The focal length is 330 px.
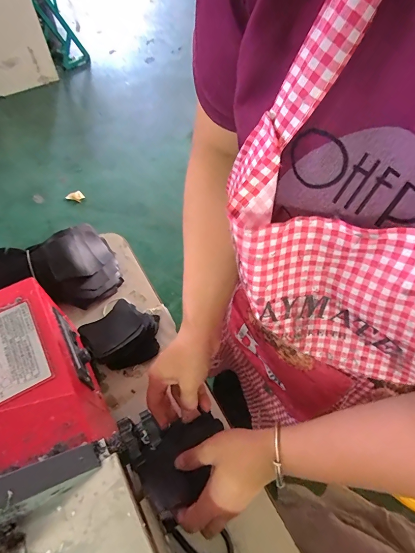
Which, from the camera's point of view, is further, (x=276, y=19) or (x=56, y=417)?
(x=56, y=417)

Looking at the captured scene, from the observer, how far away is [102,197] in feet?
5.605

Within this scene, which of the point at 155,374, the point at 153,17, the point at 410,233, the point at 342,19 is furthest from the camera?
the point at 153,17

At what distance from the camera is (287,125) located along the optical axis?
0.193 meters

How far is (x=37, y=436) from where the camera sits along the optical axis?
0.275 m

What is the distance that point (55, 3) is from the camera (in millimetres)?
1691

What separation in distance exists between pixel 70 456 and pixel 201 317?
0.182 meters

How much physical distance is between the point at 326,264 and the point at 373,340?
0.066 m

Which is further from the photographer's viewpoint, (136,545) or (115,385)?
(115,385)

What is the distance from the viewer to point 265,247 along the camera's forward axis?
0.209 meters

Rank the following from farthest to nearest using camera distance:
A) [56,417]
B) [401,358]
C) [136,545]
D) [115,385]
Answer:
[115,385] → [56,417] → [136,545] → [401,358]

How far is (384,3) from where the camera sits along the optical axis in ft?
0.478

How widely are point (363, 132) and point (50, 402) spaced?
1.073ft

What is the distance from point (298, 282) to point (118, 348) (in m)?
0.344

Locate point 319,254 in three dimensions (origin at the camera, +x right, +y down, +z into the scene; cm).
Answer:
(7.6, -1.5, 22.1)

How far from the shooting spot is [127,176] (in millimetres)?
1751

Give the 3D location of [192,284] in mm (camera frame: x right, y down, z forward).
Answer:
(-18, 10, 390)

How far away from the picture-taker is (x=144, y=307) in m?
0.580

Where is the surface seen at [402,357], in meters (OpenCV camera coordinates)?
(0.132, 0.055, 0.221)

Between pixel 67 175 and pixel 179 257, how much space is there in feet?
2.559

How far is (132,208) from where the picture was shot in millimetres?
1671

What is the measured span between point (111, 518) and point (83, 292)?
347mm

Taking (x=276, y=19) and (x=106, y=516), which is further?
(x=106, y=516)
